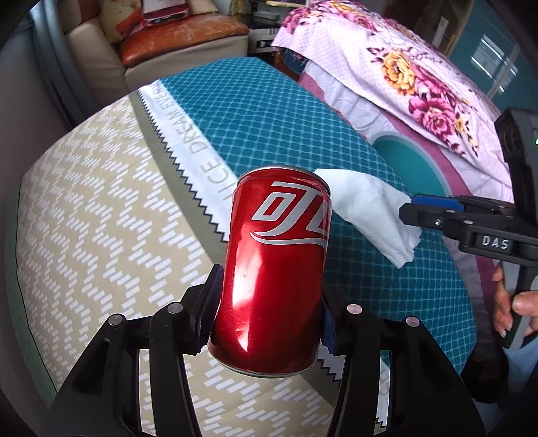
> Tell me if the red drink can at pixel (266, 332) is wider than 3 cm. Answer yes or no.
yes
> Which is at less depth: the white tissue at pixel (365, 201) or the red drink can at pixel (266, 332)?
the red drink can
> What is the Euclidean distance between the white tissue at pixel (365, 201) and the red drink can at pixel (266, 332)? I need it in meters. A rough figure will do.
0.15 m
